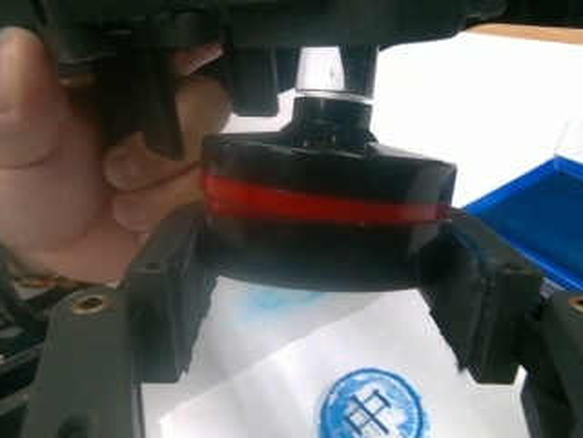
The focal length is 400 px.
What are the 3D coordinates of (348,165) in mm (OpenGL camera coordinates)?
(10, 9, -70)

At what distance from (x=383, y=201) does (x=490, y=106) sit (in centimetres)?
33.0

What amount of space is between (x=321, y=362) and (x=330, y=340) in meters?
0.01

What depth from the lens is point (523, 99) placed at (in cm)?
34.3

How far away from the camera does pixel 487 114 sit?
33.7cm

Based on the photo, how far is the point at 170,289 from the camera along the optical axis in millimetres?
69

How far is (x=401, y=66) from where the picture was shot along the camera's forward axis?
0.47m

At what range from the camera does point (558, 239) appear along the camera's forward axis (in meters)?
0.19

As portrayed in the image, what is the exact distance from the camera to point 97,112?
0.13 meters

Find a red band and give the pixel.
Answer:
[327,208]

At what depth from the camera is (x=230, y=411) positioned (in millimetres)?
176

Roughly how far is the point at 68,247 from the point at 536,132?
316mm

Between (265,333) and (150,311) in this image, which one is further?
(265,333)

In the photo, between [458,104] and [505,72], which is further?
[505,72]

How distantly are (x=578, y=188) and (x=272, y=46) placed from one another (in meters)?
0.22

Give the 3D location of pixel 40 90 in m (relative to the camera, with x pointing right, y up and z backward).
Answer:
(-0.063, 0.032, -0.097)

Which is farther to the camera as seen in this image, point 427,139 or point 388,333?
point 427,139

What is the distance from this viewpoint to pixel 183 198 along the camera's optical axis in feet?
0.44
